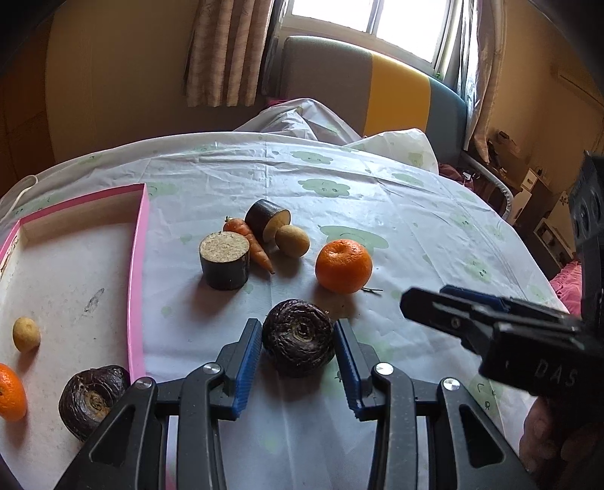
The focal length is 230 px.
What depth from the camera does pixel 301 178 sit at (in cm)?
28.6

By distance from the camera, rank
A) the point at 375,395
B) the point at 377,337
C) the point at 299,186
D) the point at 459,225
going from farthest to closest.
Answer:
the point at 459,225, the point at 299,186, the point at 377,337, the point at 375,395

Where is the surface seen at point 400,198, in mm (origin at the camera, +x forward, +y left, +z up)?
(307, -152, 96)

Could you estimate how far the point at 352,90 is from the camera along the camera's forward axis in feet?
2.562

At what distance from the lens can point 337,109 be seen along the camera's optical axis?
82.5 cm

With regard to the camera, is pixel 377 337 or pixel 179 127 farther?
pixel 179 127

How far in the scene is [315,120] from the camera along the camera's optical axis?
0.636m

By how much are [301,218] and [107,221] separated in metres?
0.200

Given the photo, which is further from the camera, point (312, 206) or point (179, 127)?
point (179, 127)

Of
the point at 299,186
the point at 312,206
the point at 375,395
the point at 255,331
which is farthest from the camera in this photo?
the point at 299,186

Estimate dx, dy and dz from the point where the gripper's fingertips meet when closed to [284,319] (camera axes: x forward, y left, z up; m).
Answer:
(-0.009, 0.006, 0.005)

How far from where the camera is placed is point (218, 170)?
267 mm

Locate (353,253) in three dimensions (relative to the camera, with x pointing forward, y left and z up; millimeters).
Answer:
(155, -39, 7)

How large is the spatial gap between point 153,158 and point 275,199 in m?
0.204

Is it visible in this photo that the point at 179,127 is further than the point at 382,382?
Yes

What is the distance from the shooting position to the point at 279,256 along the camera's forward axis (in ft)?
0.612

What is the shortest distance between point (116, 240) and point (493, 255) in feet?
1.557

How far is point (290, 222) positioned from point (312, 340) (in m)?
0.131

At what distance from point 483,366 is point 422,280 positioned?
0.144 m

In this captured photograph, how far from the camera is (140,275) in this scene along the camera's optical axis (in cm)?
13.9

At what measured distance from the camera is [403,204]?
294 millimetres

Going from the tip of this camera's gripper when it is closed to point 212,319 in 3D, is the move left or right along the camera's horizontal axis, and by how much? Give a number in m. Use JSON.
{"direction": "left", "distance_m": 0.053}

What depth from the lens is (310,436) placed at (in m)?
0.097

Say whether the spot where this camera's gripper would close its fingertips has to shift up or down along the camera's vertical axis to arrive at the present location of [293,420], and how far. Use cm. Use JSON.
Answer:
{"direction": "down", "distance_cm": 4.9}

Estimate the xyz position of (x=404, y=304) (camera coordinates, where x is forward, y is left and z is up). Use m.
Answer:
(0.121, -0.061, -0.023)

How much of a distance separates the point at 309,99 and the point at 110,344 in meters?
0.784

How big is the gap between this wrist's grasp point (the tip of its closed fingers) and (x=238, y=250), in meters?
0.061
